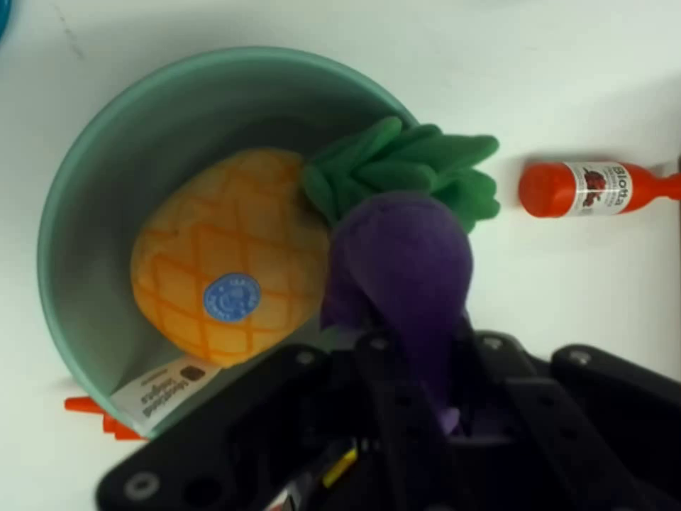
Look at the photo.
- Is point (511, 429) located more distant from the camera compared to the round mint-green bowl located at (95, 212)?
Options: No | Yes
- No
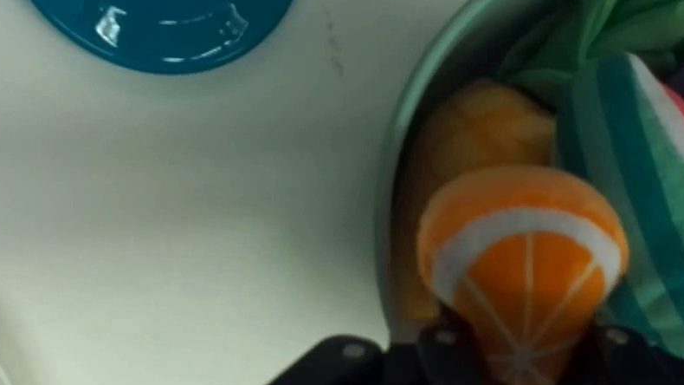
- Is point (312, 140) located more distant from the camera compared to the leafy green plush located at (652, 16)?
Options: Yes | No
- Yes
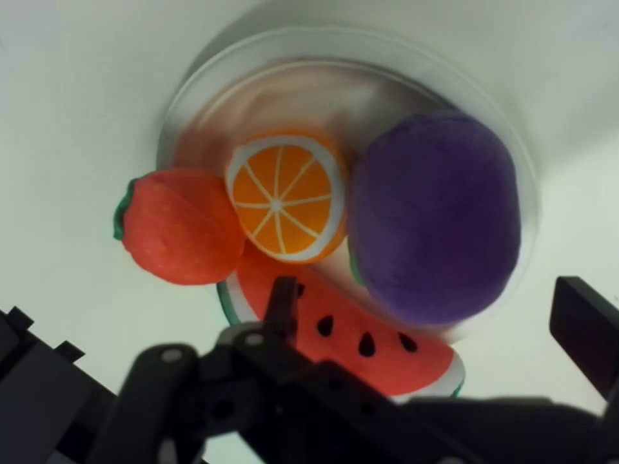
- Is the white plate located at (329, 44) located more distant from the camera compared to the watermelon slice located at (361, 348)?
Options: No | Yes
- No
